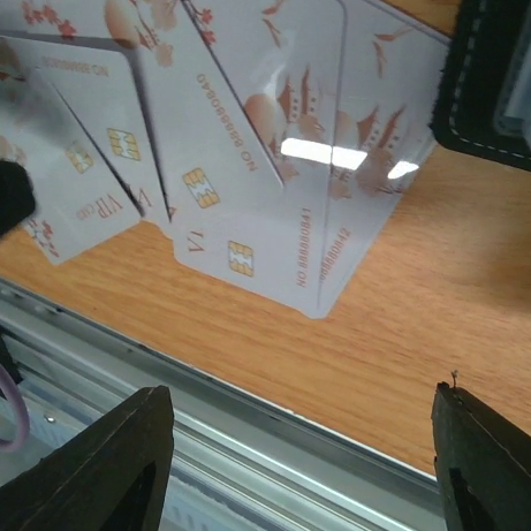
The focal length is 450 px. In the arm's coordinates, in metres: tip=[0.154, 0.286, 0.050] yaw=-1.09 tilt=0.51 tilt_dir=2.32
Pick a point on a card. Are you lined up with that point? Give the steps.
Card: pixel (22, 115)
Going straight down, the gripper lands at: (375, 299)
Error right in the image ~ -0.128 m
Error up in the image ~ 0.035 m
Image right, in the arm's axes = (cos(yaw), sin(yaw)) = (cos(-1.09), sin(-1.09)) = (0.462, -0.887)
Image up, in the arm's axes = (-sin(yaw), cos(yaw)) = (0.887, 0.462)
Move = error right * image right + error up * image up = -0.128 * (0.462, -0.887) + 0.035 * (0.887, 0.462) = (-0.028, 0.130) m
Target = tip + move = (0.154, 0.286) + (-0.028, 0.130) = (0.126, 0.416) m
Distance to move = sqrt((-0.028)**2 + 0.130**2) = 0.133 m
Lined up (within 0.02 m)? 0.133 >= 0.02, so no
